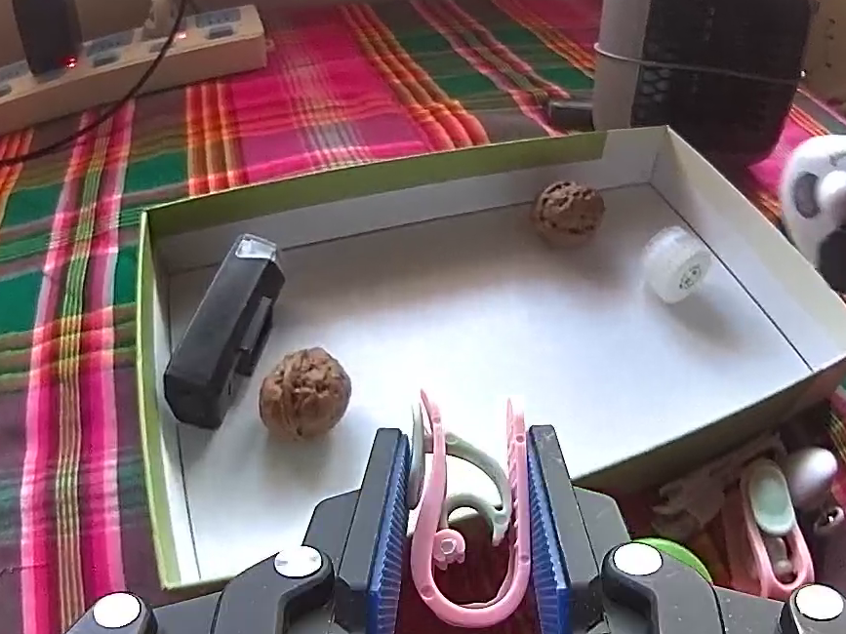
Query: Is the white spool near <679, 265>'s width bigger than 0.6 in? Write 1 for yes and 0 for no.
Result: 1
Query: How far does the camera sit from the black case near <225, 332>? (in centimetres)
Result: 17.7 cm
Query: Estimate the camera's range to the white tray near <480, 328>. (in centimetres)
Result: 22.2 cm
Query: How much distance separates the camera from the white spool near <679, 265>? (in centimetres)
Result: 22.3 cm
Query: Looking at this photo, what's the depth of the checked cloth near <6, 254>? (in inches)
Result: 9.1 in
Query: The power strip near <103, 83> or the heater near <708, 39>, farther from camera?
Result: The power strip
